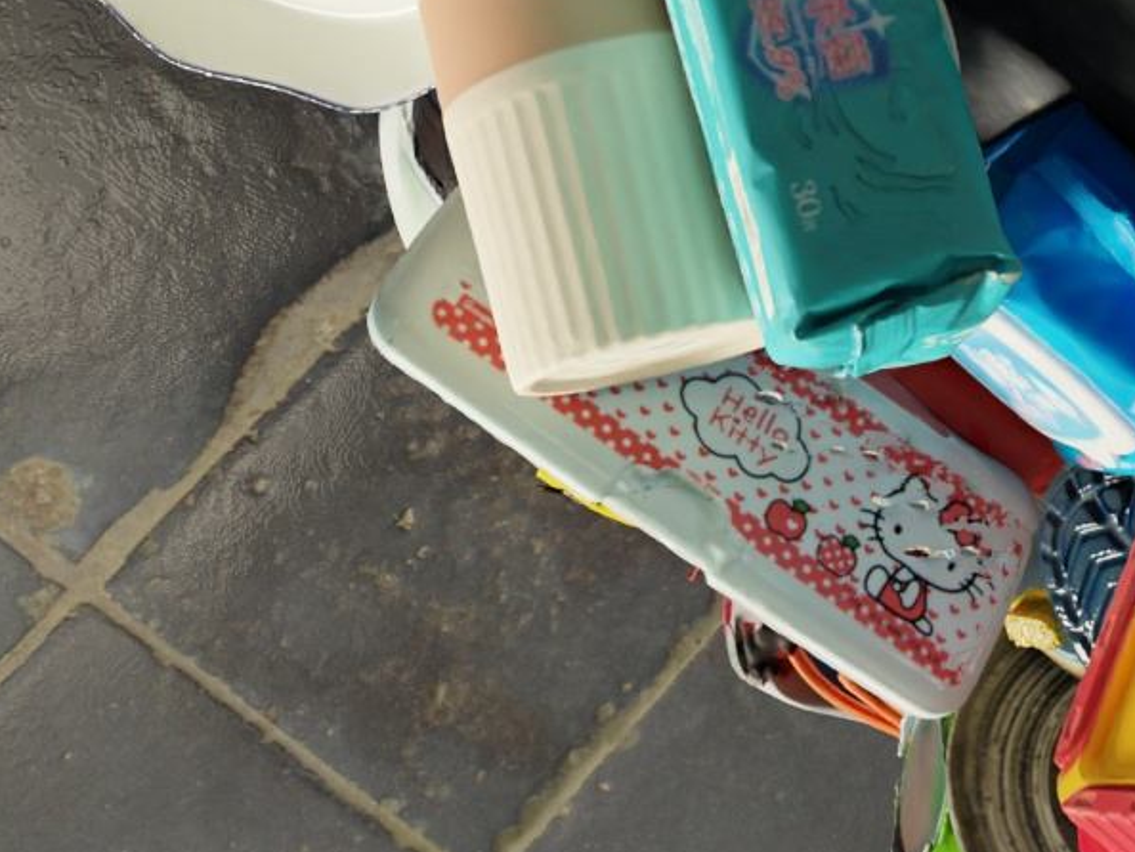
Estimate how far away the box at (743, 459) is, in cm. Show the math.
Edge pixels: (409, 248), (1006, 617)
Physical size ~ 21.0 cm
Size in the image = sqrt((1006 - 409)**2 + (617 - 248)**2) = 702 px
Focal length ~ 1750 px
Distance from the camera = focal length * physical size / size in the image = 1750 * 21.0 / 702 = 52.4 cm
